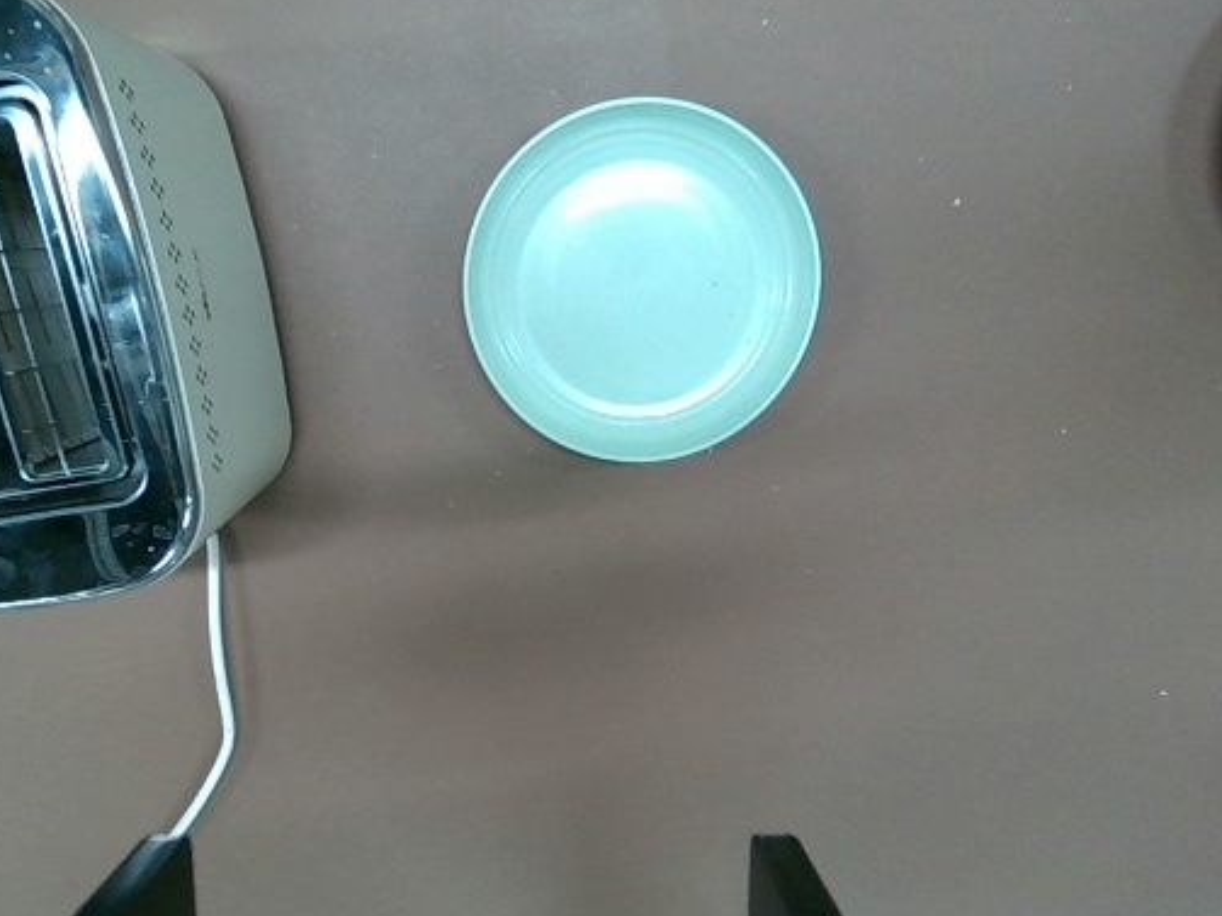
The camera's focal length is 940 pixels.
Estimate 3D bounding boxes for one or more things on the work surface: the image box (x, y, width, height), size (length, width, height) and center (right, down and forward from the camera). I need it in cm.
mint green plate: [464, 97, 357, 365], [19.4, 19.3, 2.0], [1.7, -9.8, 54.4] cm

